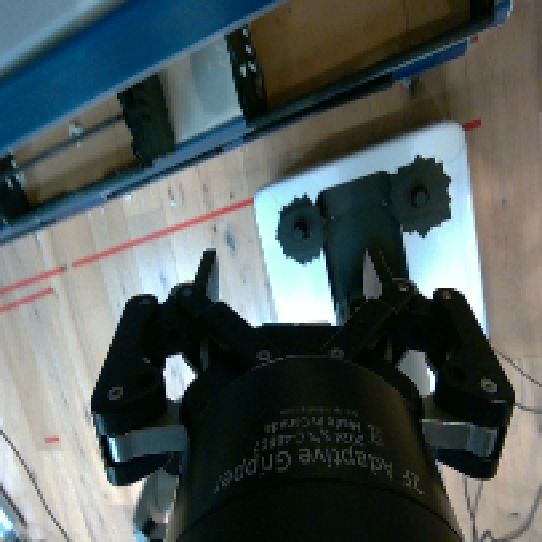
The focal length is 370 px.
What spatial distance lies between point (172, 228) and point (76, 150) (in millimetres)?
560

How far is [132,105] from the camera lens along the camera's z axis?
1.924ft

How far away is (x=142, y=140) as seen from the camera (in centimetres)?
60.6

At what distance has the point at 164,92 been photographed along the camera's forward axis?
0.70 meters

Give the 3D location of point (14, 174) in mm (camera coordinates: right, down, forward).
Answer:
(-501, -141, 716)

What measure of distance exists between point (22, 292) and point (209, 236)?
905 millimetres

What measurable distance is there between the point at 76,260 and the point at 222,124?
0.95 metres

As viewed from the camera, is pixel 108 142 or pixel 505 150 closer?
pixel 108 142

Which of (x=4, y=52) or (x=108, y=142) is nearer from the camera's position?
(x=4, y=52)

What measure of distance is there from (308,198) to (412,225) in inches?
9.68

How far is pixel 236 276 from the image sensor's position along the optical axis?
118.1 centimetres

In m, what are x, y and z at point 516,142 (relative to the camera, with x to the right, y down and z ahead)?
(0.591, -0.231, 0.861)

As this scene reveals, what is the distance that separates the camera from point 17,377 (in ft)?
5.38

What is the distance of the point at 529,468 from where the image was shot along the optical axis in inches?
39.71

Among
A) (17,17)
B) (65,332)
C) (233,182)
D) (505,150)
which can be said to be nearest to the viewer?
(17,17)

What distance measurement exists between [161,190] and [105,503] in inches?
45.09

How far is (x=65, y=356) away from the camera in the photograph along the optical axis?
1510mm

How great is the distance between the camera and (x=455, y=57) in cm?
81.0

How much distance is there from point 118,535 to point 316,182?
1.55m

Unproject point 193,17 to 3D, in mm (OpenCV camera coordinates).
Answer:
(-46, -112, 215)

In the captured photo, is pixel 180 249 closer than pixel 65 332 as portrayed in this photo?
Yes

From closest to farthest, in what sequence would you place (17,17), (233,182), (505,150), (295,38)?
(17,17), (295,38), (505,150), (233,182)

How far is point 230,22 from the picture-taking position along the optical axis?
0.729ft
